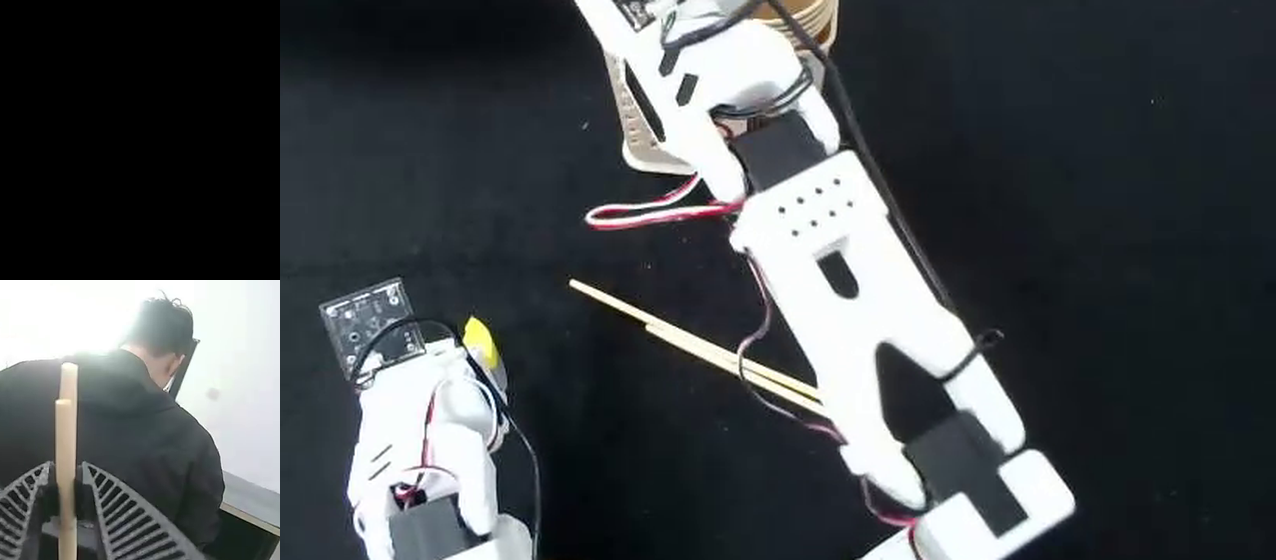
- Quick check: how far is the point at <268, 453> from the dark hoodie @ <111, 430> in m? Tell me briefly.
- About 1.39 metres, straight-line.
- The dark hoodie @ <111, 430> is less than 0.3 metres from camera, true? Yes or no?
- No
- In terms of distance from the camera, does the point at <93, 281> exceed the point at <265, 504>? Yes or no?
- Yes
